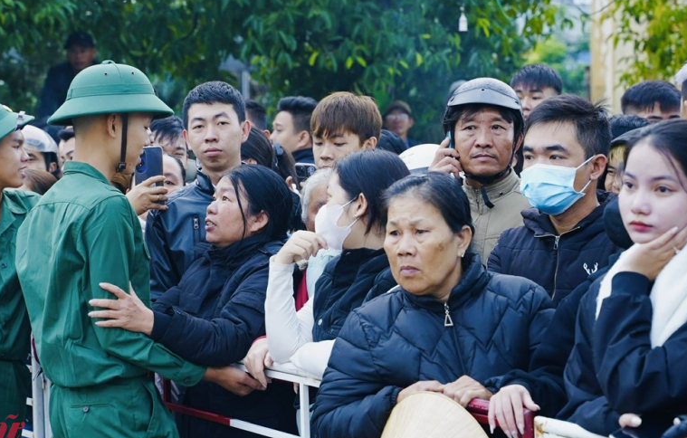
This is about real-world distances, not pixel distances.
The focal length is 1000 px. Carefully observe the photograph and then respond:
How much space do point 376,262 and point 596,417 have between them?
1154mm

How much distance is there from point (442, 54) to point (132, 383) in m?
7.15

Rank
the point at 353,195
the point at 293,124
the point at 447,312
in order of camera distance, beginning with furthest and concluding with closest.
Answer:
the point at 293,124 > the point at 353,195 > the point at 447,312

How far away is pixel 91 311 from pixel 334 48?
7091 millimetres

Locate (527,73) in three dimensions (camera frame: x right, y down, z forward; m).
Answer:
(1.19, -0.95, 6.55)

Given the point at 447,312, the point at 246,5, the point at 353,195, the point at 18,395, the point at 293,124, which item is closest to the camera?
the point at 447,312

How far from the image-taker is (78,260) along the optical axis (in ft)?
11.7

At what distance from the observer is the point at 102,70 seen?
3769mm

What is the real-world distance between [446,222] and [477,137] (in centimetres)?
117

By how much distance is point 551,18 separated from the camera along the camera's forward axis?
11283 millimetres

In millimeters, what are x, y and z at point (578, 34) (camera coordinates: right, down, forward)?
(9595, -7518, 41139)

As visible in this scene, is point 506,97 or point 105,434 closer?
point 105,434

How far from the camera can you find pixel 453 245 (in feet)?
10.5

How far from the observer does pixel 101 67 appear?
3794mm

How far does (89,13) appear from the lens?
11241 millimetres

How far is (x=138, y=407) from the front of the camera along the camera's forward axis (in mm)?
3651

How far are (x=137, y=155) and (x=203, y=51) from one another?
7694 millimetres

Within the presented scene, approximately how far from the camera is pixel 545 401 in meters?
2.93

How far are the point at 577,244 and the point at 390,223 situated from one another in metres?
0.86

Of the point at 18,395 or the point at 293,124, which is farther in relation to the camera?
the point at 293,124

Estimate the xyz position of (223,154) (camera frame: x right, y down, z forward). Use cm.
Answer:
(-60, -32, 499)

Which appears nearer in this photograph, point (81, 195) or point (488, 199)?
point (81, 195)

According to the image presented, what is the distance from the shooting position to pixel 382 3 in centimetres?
1032
